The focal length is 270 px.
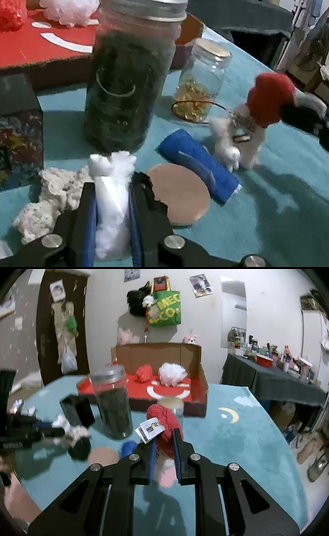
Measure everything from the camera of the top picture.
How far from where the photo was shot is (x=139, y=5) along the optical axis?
0.442 feet

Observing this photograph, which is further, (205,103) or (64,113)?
(205,103)

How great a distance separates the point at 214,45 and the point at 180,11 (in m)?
0.107

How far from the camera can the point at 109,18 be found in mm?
145

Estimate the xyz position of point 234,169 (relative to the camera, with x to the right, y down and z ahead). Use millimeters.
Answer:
(64, 32, 235)

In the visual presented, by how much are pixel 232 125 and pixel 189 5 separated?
82.6cm

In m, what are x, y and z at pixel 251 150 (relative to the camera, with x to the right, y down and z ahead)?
(0.080, 0.016, 0.234)

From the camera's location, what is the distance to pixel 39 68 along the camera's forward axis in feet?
0.685

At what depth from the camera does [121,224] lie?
0.348ft

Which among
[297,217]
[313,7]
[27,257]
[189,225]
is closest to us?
[27,257]

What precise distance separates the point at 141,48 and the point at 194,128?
130mm

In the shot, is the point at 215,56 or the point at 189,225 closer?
the point at 189,225

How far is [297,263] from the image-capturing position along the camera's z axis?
17.7cm

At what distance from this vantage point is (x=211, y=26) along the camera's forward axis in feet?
3.527

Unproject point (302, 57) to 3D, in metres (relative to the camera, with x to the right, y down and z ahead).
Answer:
(1.403, -0.721, 2.304)

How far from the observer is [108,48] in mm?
156

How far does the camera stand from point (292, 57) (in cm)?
246.3

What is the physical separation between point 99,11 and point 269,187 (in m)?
0.204

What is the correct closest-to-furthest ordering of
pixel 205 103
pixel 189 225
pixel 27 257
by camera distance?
pixel 27 257 < pixel 189 225 < pixel 205 103

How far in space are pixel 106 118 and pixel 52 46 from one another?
181mm

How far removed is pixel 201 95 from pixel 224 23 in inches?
39.75

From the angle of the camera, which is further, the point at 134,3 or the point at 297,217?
the point at 297,217

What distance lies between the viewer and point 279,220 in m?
0.206
